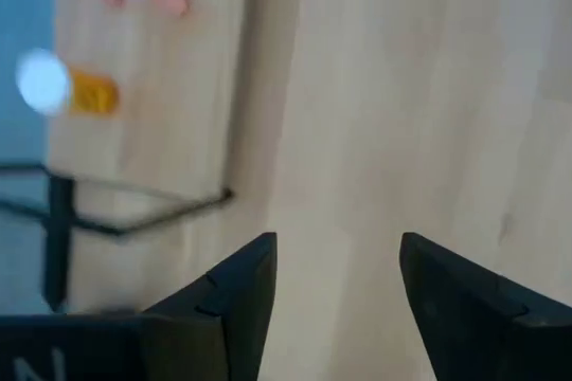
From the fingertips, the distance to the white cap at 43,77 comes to 12.0 in.
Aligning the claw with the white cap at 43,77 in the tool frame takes 8.9 in to the left and 2.0 in up.
